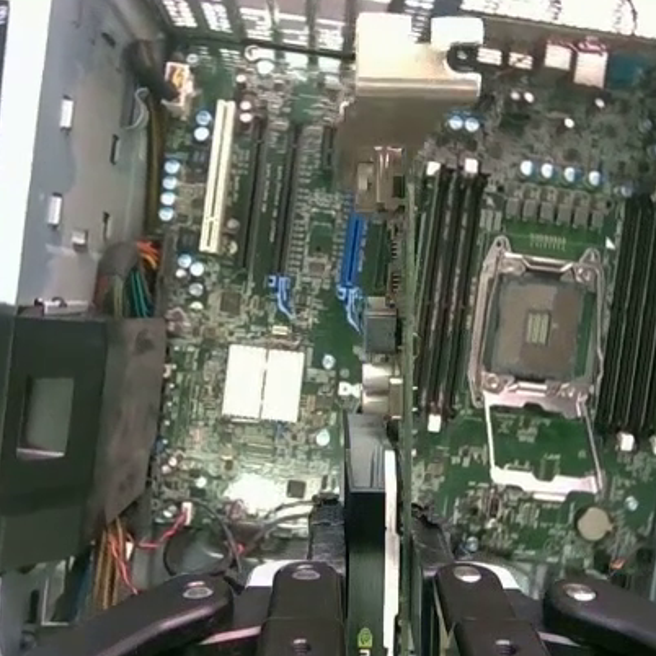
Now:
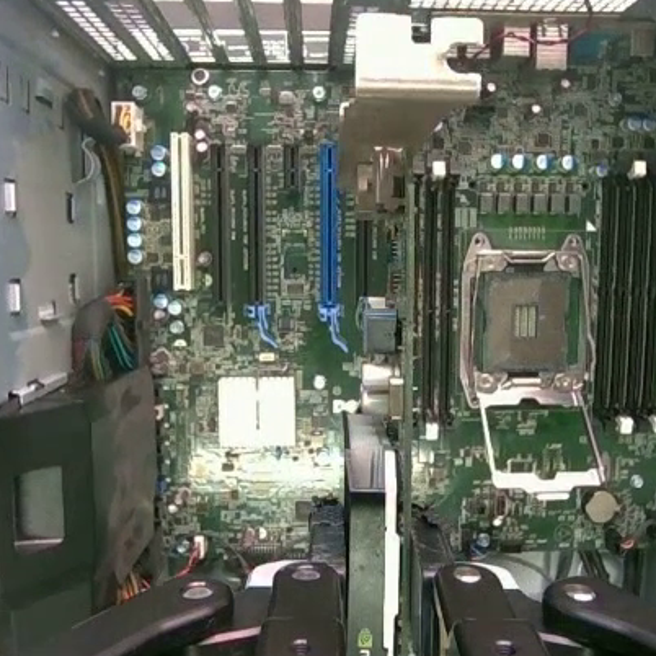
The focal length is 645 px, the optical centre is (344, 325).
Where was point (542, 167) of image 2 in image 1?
[569, 179]
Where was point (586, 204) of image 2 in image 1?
[608, 222]
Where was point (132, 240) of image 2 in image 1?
[166, 198]
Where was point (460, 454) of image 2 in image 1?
[459, 453]
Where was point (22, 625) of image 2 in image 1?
[10, 534]
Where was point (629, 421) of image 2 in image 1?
[629, 439]
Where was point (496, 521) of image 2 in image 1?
[488, 524]
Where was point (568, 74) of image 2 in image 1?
[603, 94]
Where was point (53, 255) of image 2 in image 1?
[93, 187]
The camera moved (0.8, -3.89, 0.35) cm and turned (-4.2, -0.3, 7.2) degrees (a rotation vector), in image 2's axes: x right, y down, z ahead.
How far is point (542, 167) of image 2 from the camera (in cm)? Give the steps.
Match in image 1: (569, 179)
Lens distortion: small
With the camera's turn undone = (569, 179) rotated by (4.2, 0.3, -7.2) degrees = (554, 100)
Shift in y = 100 - 167 = -67 px
Pixels from centre = 100 - 325 = -225 px
Depth = (focal length * move down - pixels from centre * move ahead) / shift = (645 * (-3.89) - (-225) * 0.35) / (-67) = (-2509.05 - (-78.75)) / (-67) = -2430.3 / (-67) = 36.3 cm
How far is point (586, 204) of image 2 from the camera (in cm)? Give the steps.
Match in image 1: (608, 222)
Lens distortion: small
With the camera's turn undone = (608, 222) rotated by (4.2, 0.3, -7.2) degrees = (598, 139)
Shift in y = 139 - 204 = -65 px
Pixels from centre = 139 - 325 = -186 px
Depth = (focal length * move down - pixels from centre * move ahead) / shift = (645 * (-3.89) - (-186) * 0.35) / (-65) = (-2509.05 - (-65.1)) / (-65) = -2443.95 / (-65) = 37.6 cm
